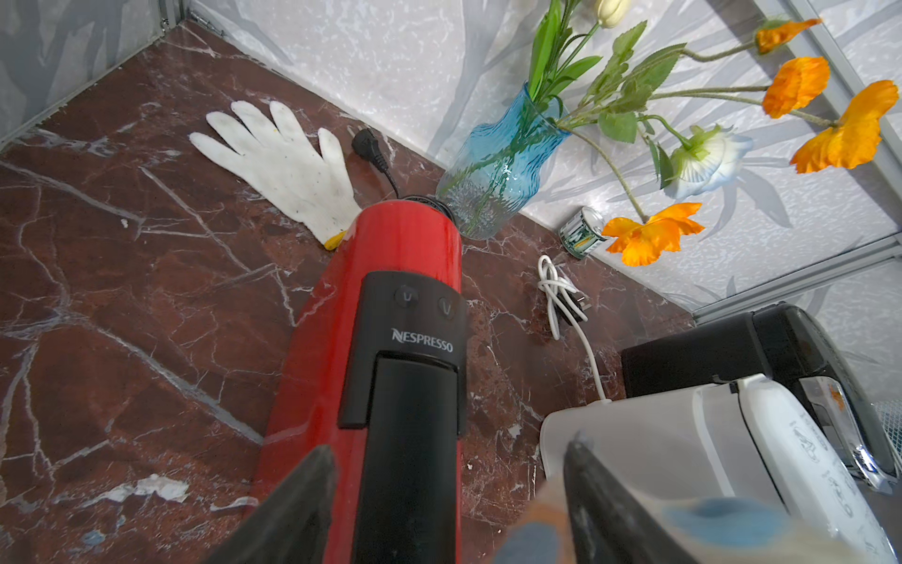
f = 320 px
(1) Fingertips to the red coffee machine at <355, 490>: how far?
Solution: 5.0 centimetres
